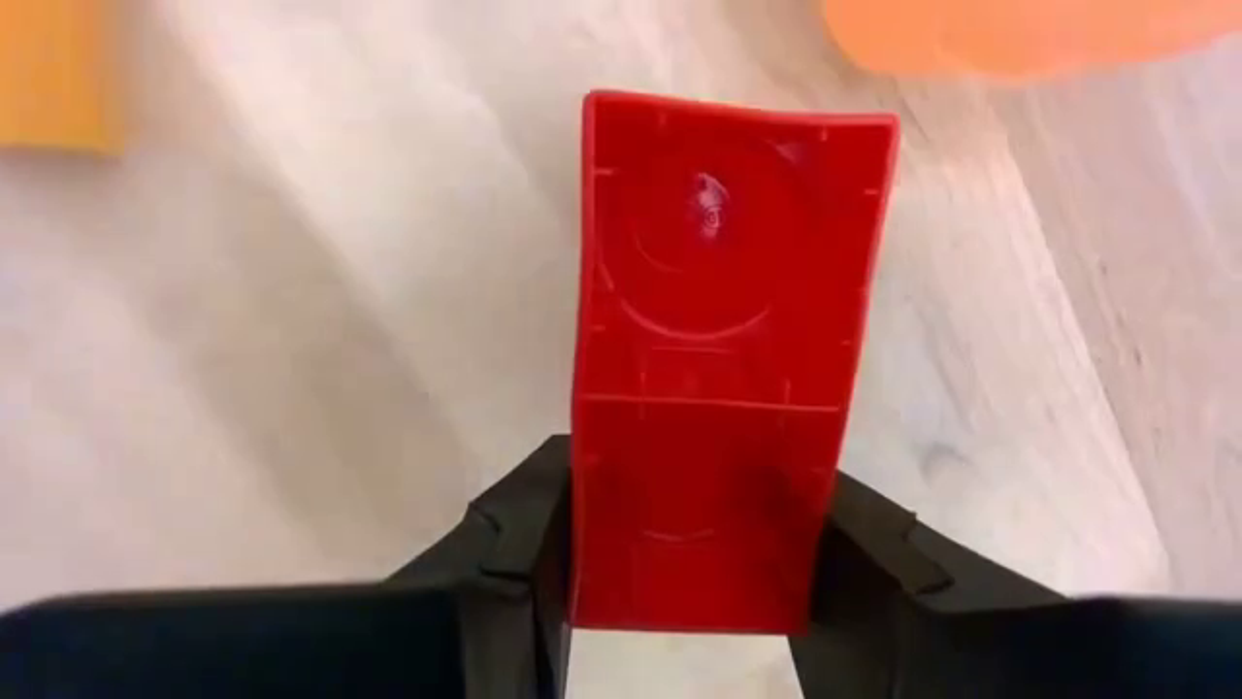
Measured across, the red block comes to 32 mm.
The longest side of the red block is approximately 64 mm.
